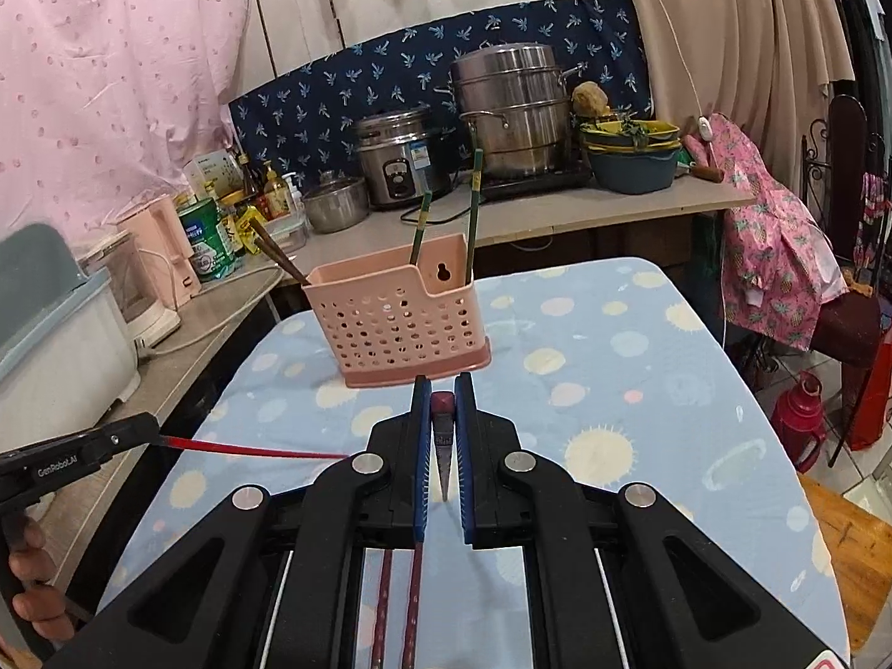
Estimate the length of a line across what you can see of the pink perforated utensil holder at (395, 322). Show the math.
Actual span ≈ 18.1 cm
Opposite edges: (325, 336), (476, 297)
Span in pixels = √((476 - 325)² + (336 - 297)²) = 156 px
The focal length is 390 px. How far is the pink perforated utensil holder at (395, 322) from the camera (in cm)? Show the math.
Depth = focal length · actual span / span in pixels = 390 · 18.1 / 156 = 45.3 cm
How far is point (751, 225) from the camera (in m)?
0.711
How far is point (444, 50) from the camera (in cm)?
105.0
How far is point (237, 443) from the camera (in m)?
0.412
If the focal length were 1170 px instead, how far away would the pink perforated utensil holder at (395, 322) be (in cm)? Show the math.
Depth = focal length · actual span / span in pixels = 1170 · 18.1 / 156 = 135.8 cm
